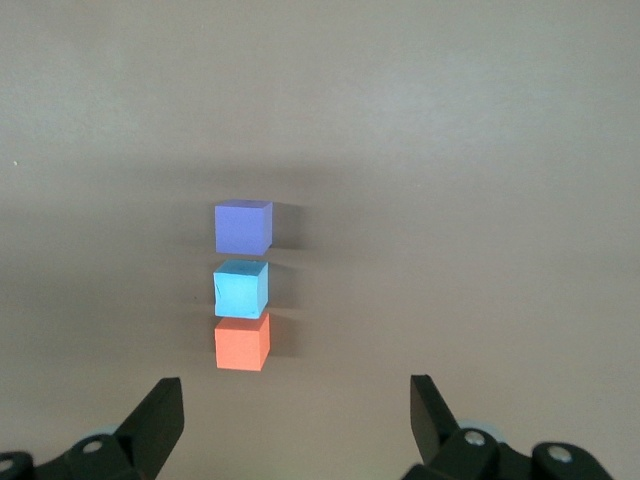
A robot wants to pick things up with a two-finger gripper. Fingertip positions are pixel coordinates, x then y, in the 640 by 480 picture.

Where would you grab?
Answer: [[213, 279], [274, 284]]

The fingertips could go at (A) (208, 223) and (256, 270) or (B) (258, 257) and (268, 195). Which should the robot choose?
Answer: B

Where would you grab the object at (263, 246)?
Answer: [[240, 256], [250, 192]]

